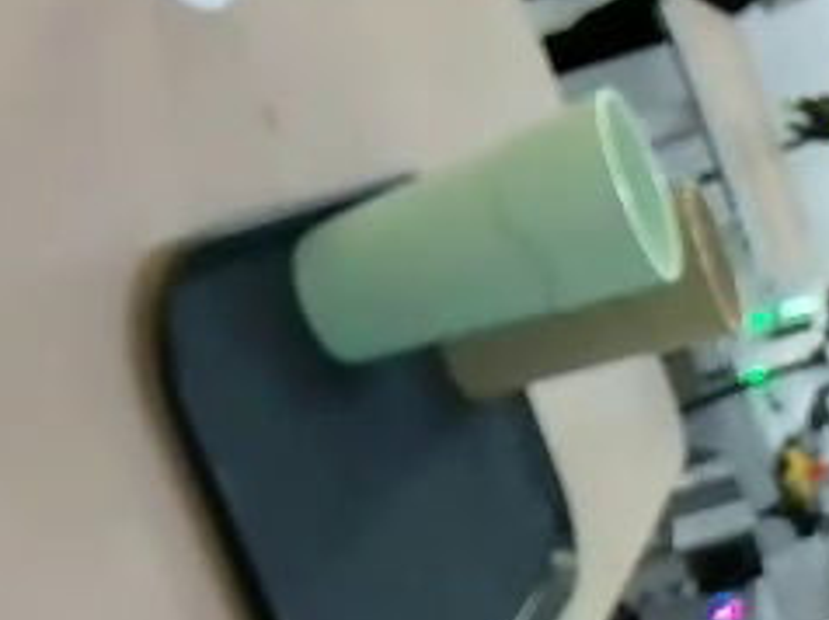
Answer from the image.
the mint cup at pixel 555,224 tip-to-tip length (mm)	176
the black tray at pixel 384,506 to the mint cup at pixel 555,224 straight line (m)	0.160
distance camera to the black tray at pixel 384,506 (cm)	58.4
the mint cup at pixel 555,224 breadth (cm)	7.2
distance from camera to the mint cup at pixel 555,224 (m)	0.514
